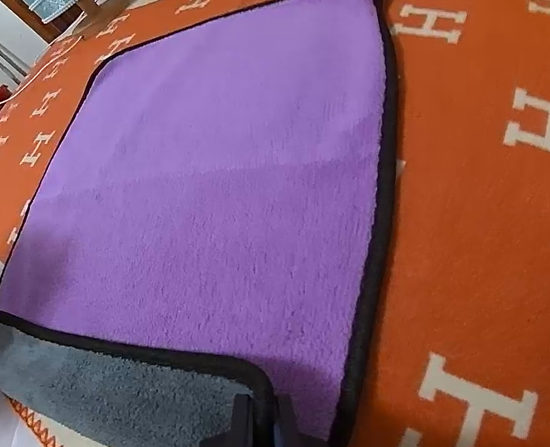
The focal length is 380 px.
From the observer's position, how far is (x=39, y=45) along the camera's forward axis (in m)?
1.310

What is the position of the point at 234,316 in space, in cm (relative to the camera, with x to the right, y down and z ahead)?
(-1.7, 4.0, 15.6)

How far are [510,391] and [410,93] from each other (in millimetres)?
153

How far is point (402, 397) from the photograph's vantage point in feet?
0.392

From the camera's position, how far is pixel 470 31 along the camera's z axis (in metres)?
0.200

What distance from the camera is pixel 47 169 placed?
0.304 meters

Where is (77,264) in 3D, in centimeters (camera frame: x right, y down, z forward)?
(-12.5, 2.1, 21.6)

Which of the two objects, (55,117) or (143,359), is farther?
(55,117)

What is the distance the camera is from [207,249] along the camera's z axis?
0.179 meters

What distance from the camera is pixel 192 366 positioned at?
142 millimetres

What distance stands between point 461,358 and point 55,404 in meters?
0.201

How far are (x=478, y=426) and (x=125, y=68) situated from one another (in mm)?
385

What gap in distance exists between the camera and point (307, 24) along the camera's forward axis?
0.801ft

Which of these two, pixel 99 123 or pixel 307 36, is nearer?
pixel 307 36

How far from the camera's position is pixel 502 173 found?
0.147m

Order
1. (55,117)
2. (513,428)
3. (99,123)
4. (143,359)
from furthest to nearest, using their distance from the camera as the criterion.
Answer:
(55,117) → (99,123) → (143,359) → (513,428)

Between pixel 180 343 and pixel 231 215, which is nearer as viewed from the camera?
pixel 180 343

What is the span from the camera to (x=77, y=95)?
1.217 ft

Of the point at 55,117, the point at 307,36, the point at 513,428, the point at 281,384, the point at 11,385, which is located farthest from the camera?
the point at 55,117

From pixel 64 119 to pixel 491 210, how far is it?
394 millimetres

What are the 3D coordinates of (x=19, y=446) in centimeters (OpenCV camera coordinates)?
(-17.2, 13.8, 17.4)

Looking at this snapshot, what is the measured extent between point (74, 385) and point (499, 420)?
0.196 meters

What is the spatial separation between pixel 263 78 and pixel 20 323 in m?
0.225
